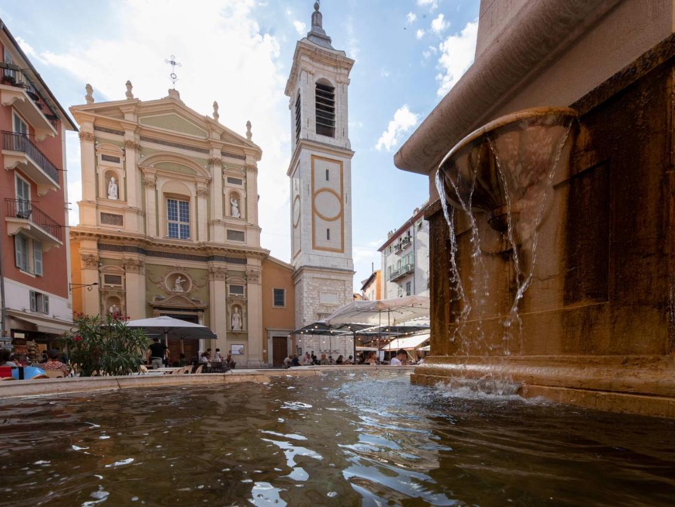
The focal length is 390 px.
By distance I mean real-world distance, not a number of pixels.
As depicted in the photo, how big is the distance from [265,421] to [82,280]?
79.7 ft

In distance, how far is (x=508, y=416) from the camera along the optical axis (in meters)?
2.26

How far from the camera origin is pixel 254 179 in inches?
1122

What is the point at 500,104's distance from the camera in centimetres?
382

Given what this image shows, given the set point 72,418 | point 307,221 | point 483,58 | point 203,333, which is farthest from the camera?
point 307,221

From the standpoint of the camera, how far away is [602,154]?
262 cm

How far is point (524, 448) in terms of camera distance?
5.40ft

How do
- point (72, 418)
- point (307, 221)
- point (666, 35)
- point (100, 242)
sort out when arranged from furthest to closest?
1. point (307, 221)
2. point (100, 242)
3. point (72, 418)
4. point (666, 35)

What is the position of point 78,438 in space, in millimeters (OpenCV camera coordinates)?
(-1396, 1000, 2151)

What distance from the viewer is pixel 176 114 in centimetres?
2726

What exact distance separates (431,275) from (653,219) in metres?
2.69

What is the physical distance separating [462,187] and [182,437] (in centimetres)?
288

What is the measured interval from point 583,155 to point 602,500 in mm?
2442

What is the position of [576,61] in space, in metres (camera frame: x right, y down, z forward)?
(1.90, -1.52, 2.99)

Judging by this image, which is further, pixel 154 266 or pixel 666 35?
pixel 154 266

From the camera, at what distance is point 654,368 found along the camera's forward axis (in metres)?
2.07

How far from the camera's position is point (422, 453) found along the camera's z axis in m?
1.65

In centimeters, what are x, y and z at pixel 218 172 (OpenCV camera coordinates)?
(-824, -568, 2739)

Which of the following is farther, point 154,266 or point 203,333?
point 154,266

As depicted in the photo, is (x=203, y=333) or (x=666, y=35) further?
(x=203, y=333)

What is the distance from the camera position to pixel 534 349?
2.97 meters

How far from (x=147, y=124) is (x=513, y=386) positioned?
28.9 metres

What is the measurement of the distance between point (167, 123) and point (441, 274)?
27.4 metres
